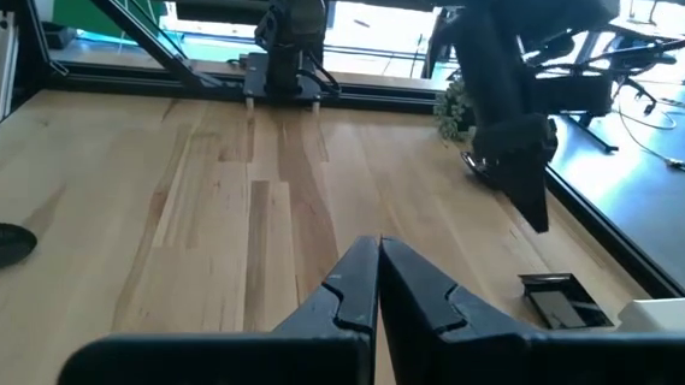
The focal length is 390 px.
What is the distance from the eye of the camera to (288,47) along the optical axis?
60.5 centimetres

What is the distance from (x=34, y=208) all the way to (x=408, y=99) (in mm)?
577

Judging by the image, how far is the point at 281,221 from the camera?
417mm

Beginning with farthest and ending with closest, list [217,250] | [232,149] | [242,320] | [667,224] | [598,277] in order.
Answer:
[667,224]
[232,149]
[598,277]
[217,250]
[242,320]

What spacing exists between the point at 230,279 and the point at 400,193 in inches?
9.45

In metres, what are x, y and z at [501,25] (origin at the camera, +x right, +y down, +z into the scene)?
(0.132, -0.138, 0.317)

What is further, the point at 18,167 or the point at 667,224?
the point at 667,224

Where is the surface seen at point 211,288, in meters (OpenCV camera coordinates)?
(-0.113, 0.082, 0.336)

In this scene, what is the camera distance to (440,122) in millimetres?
659

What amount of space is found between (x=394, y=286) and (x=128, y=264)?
0.331 meters

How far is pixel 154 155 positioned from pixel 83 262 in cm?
18.0

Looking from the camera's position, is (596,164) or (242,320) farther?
(596,164)

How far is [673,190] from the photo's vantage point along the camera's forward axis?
259.8 centimetres

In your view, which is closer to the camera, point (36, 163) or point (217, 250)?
point (217, 250)

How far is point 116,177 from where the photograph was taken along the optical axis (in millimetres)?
436

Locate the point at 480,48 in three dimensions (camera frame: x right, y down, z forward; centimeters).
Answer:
(11.8, -12.3, 32.8)

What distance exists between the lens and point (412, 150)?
0.588 m

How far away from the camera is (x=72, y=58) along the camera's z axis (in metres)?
0.637

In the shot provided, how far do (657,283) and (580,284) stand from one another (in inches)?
3.63

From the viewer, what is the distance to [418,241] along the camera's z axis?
42.4 cm

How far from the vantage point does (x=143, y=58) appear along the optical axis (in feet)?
2.229

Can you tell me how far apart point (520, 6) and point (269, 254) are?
12.01 inches

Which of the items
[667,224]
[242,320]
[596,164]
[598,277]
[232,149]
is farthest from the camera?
[596,164]
